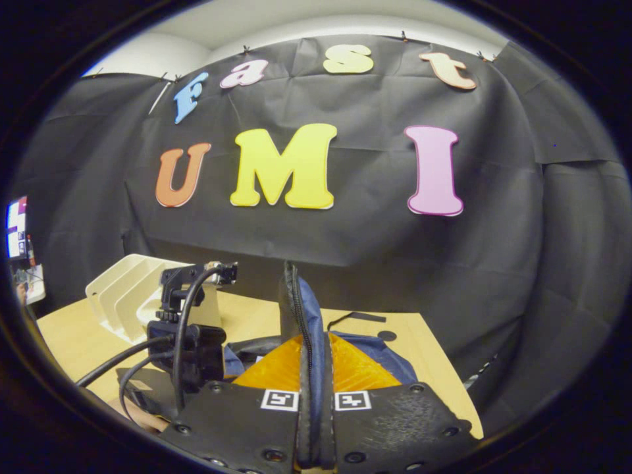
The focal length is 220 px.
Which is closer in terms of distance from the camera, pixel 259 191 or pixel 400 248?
pixel 400 248

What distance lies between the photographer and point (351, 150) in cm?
58.3

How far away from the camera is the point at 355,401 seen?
0.055 m

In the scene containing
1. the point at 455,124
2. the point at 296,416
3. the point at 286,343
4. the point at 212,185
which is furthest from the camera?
the point at 212,185

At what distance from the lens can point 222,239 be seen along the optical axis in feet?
2.306

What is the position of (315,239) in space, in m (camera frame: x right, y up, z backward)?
(0.000, -0.008, -0.633)

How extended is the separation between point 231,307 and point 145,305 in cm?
35.6

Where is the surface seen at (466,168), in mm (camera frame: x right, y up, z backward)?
(431, 239, -487)

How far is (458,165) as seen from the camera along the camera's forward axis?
49.4cm

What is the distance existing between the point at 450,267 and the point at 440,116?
0.536 metres

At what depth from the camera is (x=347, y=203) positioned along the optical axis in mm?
600

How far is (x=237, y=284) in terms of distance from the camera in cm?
71.7

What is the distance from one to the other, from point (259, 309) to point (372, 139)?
2.264 feet

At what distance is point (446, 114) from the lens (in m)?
0.483

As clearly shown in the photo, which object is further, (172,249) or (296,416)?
(172,249)

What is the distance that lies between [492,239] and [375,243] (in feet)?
1.221

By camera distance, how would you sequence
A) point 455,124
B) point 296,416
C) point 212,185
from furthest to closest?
point 212,185, point 455,124, point 296,416

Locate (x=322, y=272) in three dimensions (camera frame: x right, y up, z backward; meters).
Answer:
(0.019, -0.118, -0.637)

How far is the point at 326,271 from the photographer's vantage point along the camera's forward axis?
634mm

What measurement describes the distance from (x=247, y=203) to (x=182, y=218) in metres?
0.307

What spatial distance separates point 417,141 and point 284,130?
1.348 ft

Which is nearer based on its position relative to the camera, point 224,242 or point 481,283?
point 481,283

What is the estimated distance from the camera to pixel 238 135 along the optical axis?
2.159 ft
